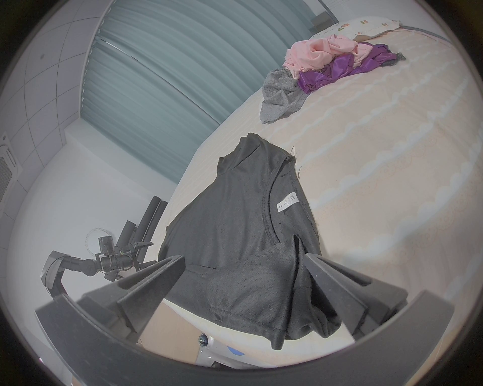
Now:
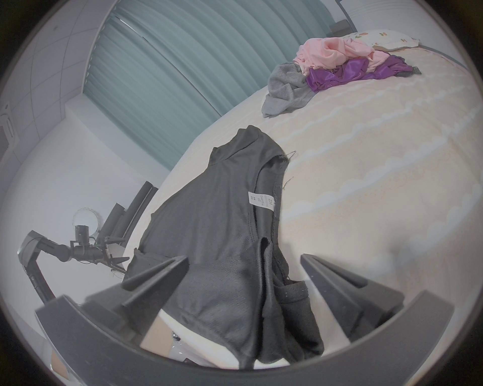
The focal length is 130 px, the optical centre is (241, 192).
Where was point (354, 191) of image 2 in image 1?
[351, 185]
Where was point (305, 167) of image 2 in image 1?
[307, 169]
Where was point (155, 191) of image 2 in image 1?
[165, 205]
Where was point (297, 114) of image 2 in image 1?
[294, 118]
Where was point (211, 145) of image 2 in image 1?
[216, 155]
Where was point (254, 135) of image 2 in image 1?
[255, 141]
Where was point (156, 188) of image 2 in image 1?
[165, 202]
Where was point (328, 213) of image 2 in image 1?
[331, 207]
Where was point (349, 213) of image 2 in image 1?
[348, 205]
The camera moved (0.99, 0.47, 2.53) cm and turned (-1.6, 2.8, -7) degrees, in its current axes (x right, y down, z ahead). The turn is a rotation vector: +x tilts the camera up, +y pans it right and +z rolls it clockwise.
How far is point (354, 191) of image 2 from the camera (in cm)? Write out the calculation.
In image 1: (351, 185)
Lens distortion: too large to triangulate
Depth ~ 10.4 cm
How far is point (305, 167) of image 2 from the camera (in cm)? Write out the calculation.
In image 1: (307, 169)
Lens distortion: too large to triangulate
Depth ~ 16.3 cm
